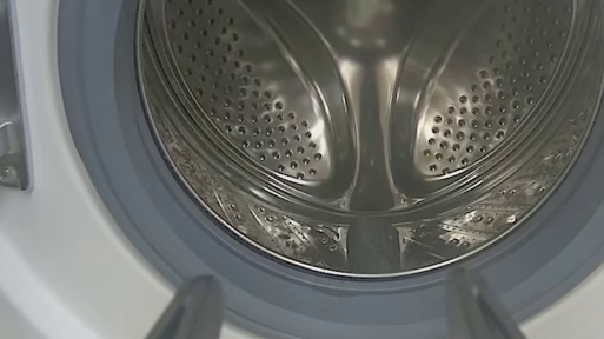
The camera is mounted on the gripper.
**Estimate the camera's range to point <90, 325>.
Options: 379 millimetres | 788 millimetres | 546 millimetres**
379 millimetres

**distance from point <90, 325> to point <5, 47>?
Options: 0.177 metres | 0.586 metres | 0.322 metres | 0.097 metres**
0.177 metres

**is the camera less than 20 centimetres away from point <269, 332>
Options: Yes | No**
No

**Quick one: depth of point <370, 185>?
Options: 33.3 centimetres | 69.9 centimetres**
69.9 centimetres

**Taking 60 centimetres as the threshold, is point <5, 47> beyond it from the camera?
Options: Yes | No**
No

